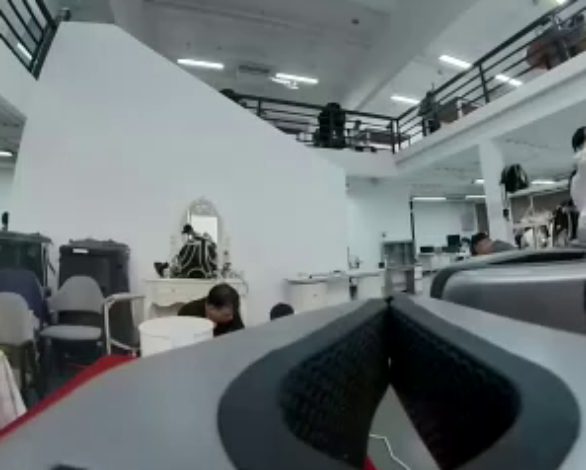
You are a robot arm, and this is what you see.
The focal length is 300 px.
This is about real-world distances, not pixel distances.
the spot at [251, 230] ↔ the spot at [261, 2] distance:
3.69 meters.
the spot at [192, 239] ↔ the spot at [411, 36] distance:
4.26 meters.
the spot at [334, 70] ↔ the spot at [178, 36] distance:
3.13 meters.
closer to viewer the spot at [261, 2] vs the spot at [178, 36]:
The spot at [261, 2].
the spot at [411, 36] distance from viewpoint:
3.76 meters.
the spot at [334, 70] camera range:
5.55 meters.
